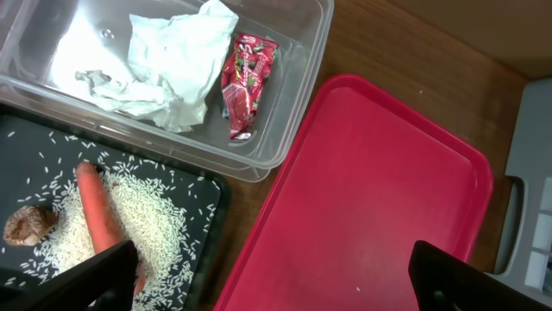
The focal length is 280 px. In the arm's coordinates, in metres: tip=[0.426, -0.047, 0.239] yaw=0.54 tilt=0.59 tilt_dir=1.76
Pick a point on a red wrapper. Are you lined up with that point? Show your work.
Red wrapper: pixel (246, 70)
Spot straight below the gripper: (229, 202)
Gap right in the picture ≈ 0.014 m
Gap up in the picture ≈ 0.154 m
Picture right, in the arm's axes = (cos(yaw), sin(yaw)) = (cos(0.54), sin(0.54)) = (0.858, 0.514)
Picture up, in the arm's axes = (-sin(yaw), cos(yaw)) = (-0.514, 0.858)
Move = gap right × picture right + gap up × picture up = 0.014 × (0.858, 0.514) + 0.154 × (-0.514, 0.858) = (-0.067, 0.139) m
Target = tip + move = (0.426, -0.047) + (-0.067, 0.139) = (0.359, 0.092) m
Length of the move = √((-0.067)² + 0.139²) = 0.154 m
Lined up (within 0.02 m)? 0.154 ≥ 0.02, so no
